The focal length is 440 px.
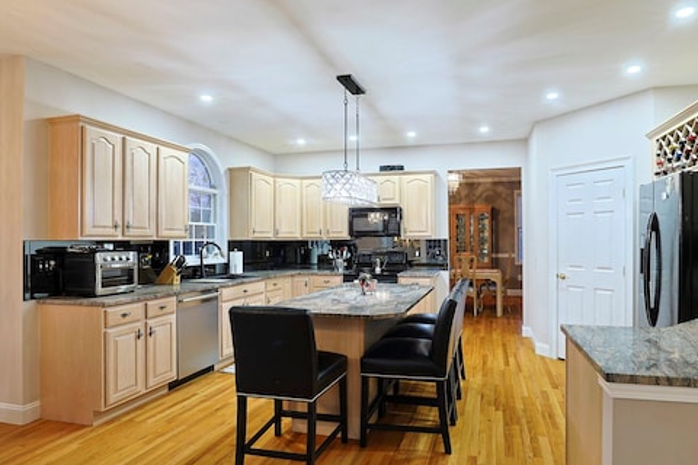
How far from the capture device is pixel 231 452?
9.06ft

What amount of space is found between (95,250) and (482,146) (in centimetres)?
465

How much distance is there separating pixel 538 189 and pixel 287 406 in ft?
11.9

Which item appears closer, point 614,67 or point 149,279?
point 614,67

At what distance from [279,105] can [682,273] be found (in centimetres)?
360

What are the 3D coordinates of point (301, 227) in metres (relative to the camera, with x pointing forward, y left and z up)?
(6.27, 0.65, 0.07)

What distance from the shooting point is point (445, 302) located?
8.72 ft

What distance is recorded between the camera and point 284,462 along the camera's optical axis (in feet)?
8.52

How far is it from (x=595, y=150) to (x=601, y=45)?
157cm

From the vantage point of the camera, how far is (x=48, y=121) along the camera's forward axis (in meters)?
3.45

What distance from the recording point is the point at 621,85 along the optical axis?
3.56 meters

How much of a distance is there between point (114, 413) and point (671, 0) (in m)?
4.51

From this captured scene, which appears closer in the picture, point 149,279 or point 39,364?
point 39,364

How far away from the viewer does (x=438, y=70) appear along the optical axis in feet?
11.0

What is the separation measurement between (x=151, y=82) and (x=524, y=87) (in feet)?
10.3

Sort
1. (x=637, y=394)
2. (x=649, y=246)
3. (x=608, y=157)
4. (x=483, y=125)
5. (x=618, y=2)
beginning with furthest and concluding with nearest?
(x=483, y=125) → (x=608, y=157) → (x=649, y=246) → (x=618, y=2) → (x=637, y=394)

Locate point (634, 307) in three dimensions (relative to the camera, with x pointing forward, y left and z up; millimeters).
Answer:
(3636, -2498, -654)

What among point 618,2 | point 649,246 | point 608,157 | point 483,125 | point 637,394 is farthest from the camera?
point 483,125

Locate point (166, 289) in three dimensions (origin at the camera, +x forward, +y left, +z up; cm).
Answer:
(392, 155, -49)

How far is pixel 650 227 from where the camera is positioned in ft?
9.67

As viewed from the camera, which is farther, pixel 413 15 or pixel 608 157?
pixel 608 157

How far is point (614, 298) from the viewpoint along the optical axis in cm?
399

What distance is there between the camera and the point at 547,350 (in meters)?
4.73
